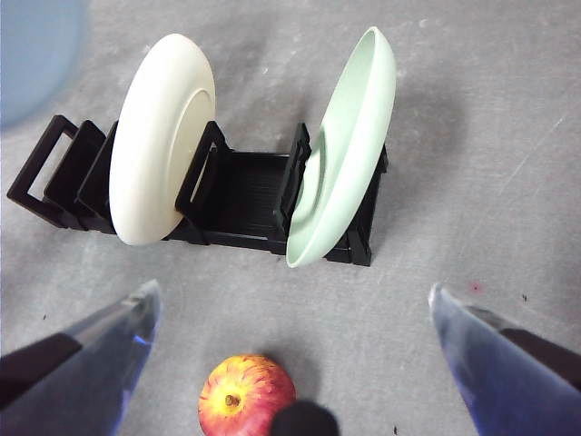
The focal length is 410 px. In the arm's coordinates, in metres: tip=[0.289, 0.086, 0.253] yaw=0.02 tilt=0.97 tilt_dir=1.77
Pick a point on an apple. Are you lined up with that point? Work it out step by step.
Apple: at (245, 391)
Where the gripper would land if lowered vertically: (368, 408)
Offset right in the image ≈ -0.084 m
Offset up in the image ≈ 0.006 m
Image right, in the arm's axes = (cos(yaw), sin(yaw)) = (cos(0.02), sin(0.02)) = (1.000, 0.020)
Image up, in the arm's axes = (-sin(yaw), cos(yaw)) = (-0.020, 1.000)
Move = offset right * image right + offset up * image up = -0.084 * (1.000, 0.020) + 0.006 * (-0.020, 1.000) = (-0.084, 0.004) m
Goal = tip + move = (0.289, 0.086) + (-0.084, 0.004) = (0.205, 0.090) m
Distance to move = sqrt((-0.084)^2 + 0.004^2) = 0.084 m
Lined up (within 0.02 m)? 0.084 >= 0.02, so no
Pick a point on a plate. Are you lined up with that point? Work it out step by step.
Plate: at (170, 100)
Where the gripper would land if lowered vertically: (368, 408)
Offset right in the image ≈ -0.118 m
Offset up in the image ≈ 0.194 m
Image right, in the arm's axes = (cos(yaw), sin(yaw)) = (cos(0.02), sin(0.02)) = (1.000, 0.020)
Image up, in the arm's axes = (-sin(yaw), cos(yaw)) = (-0.020, 1.000)
Move = offset right * image right + offset up * image up = -0.118 * (1.000, 0.020) + 0.194 * (-0.020, 1.000) = (-0.122, 0.192) m
Goal = tip + move = (0.289, 0.086) + (-0.122, 0.192) = (0.167, 0.278) m
Distance to move = sqrt((-0.122)^2 + 0.192^2) = 0.227 m
Lined up (within 0.02 m)? 0.227 >= 0.02, so no
